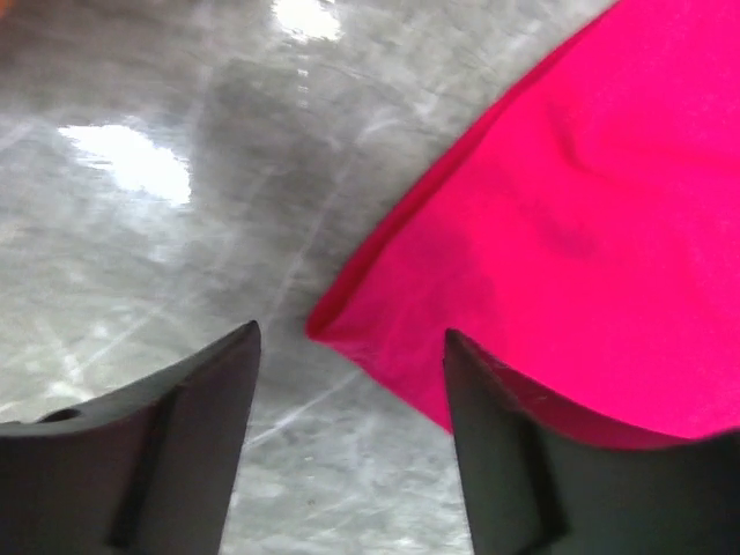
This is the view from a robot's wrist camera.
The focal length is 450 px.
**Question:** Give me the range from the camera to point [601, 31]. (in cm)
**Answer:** Depth: 14 centimetres.

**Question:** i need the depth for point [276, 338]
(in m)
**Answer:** Roughly 0.16 metres.

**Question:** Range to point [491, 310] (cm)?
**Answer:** Roughly 17 centimetres.

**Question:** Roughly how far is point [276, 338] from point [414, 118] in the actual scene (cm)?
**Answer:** Approximately 9 centimetres.

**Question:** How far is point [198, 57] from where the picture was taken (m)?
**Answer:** Maybe 0.12 metres.

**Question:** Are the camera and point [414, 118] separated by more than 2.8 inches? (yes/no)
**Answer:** Yes.

